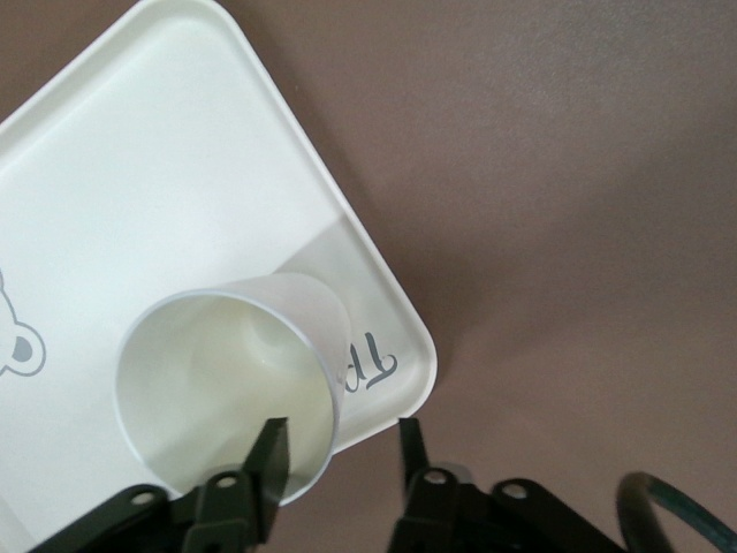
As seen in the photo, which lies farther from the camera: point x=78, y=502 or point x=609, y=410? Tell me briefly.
Point x=78, y=502.
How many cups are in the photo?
There is one cup.
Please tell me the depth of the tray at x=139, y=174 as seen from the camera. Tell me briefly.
About 22 cm.
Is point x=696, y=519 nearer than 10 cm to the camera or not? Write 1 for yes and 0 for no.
0
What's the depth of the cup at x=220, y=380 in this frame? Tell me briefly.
Around 20 cm.
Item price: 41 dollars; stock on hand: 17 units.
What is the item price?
41 dollars
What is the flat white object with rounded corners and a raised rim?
A tray
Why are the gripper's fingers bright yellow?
They're black, not yellow.
